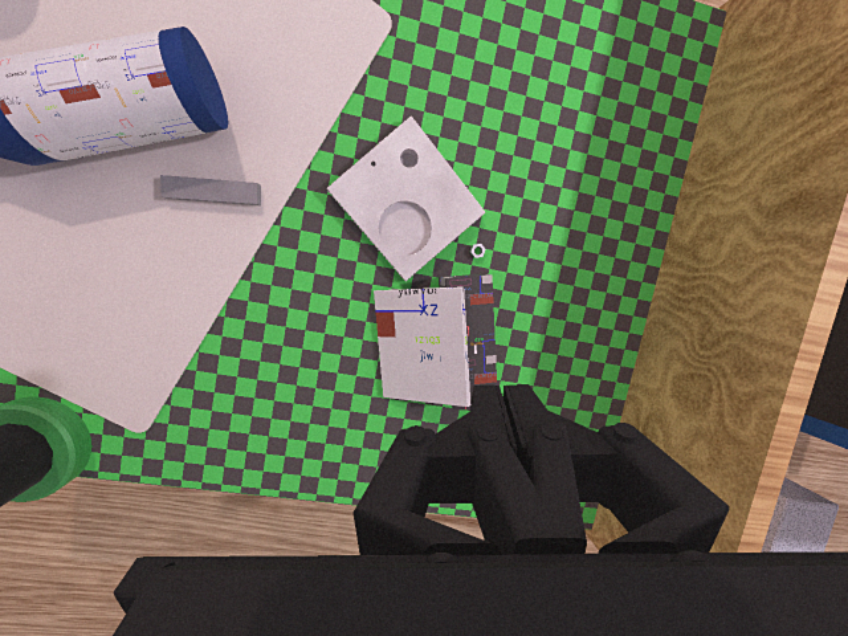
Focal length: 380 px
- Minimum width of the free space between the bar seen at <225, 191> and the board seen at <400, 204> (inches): 2.3
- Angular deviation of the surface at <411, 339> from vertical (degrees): 56
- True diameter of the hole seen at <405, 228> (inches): 1.9
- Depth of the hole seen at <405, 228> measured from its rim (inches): 0.3
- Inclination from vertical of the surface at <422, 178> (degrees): 90
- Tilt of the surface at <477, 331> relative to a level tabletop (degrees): 0
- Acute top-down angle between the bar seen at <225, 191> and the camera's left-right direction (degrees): 3
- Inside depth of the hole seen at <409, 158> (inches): 0.5
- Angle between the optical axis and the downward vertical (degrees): 10
